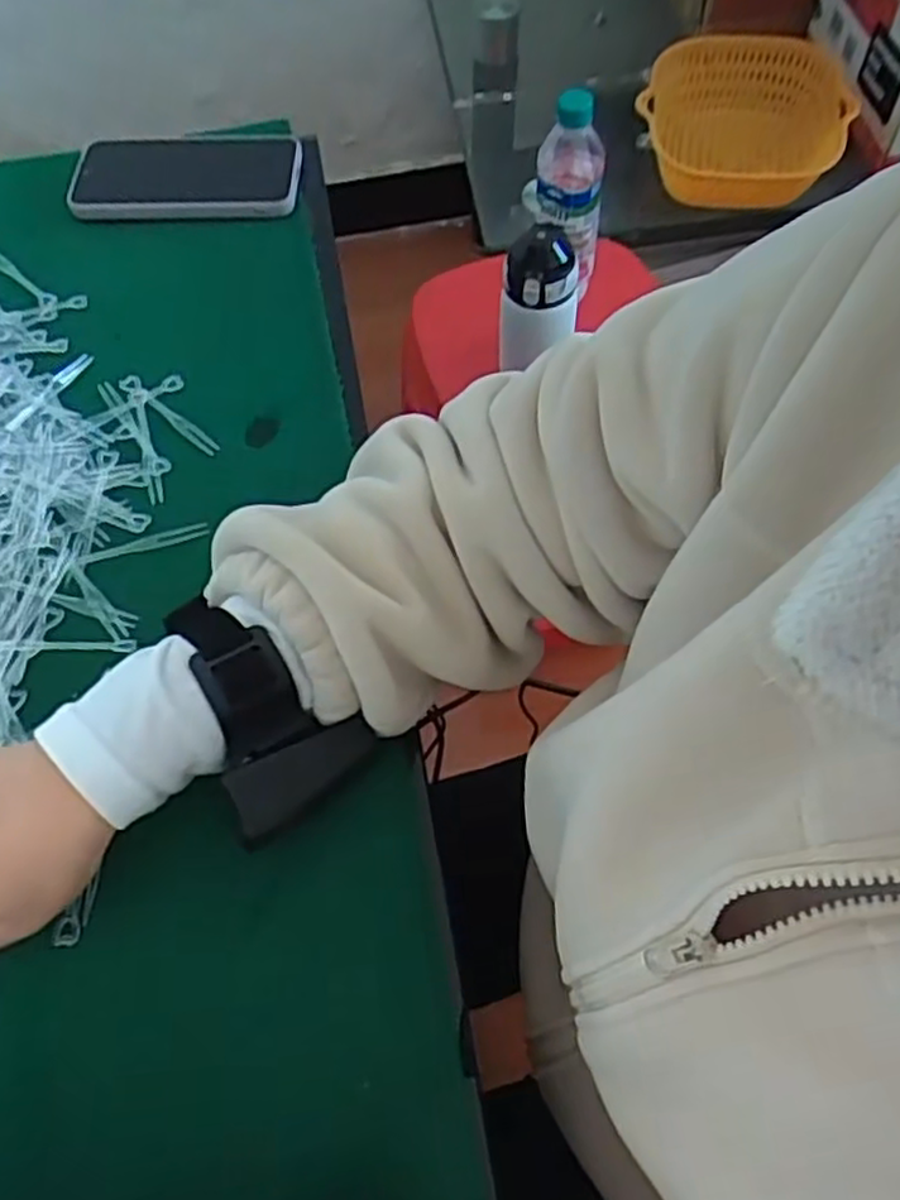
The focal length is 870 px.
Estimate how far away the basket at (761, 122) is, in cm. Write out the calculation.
Edge pixels: (635, 110), (859, 110)
Physical size ≈ 27.7 cm
Apparent size = 859 - 635 = 224 px
Depth = focal length × physical size / apparent size = 870 × 27.7 / 224 = 107.6 cm
